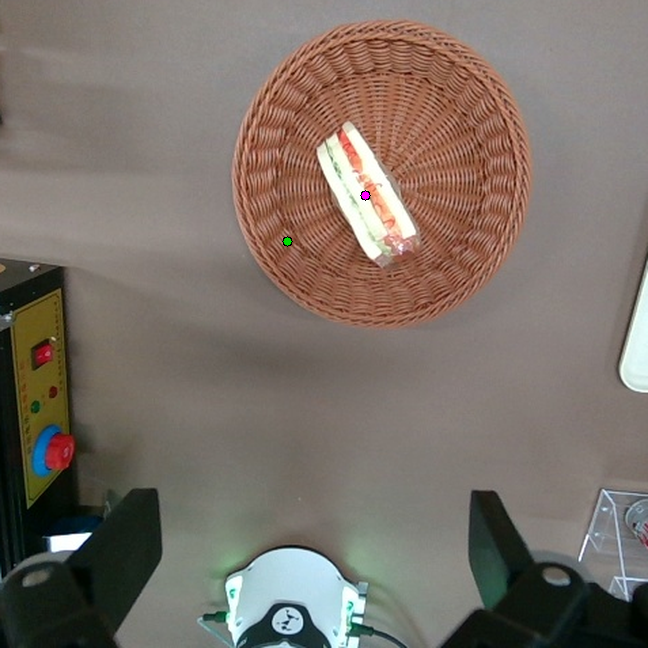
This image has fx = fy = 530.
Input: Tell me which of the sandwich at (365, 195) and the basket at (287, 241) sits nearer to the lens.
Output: sandwich
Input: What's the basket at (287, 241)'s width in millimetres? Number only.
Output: 291
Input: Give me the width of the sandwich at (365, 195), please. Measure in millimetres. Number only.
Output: 52
